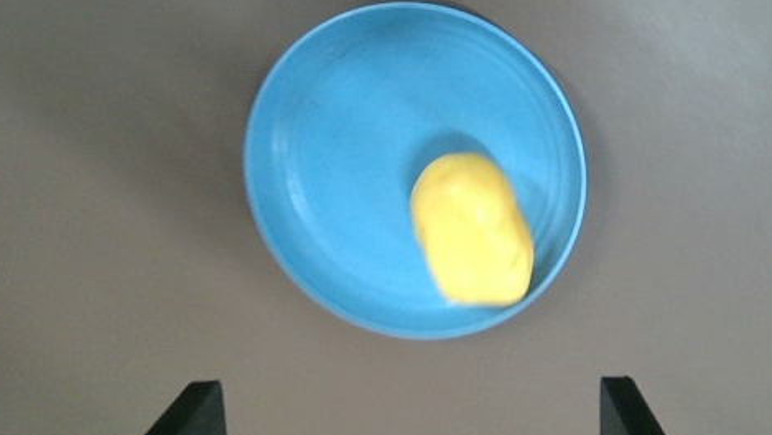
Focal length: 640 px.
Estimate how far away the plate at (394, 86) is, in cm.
37.8
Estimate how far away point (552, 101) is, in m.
0.35
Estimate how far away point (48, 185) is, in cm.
42.9
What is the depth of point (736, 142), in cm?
35.0
